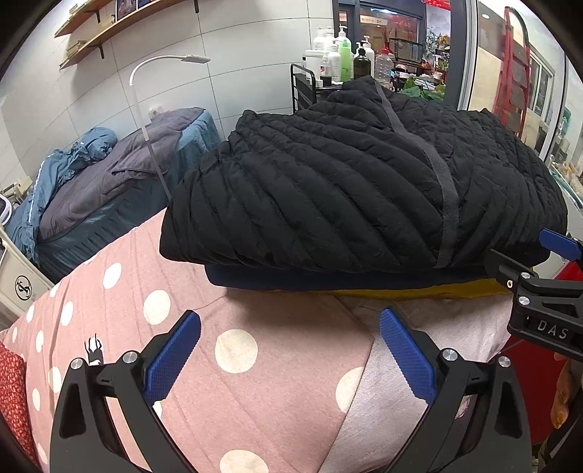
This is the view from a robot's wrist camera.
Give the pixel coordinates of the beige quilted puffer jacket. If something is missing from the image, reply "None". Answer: None
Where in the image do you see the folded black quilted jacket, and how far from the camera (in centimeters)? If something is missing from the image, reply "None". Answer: [350, 189], 15.9 centimetres
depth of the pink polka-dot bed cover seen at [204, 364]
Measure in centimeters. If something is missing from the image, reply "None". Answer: Around 29.0 centimetres.
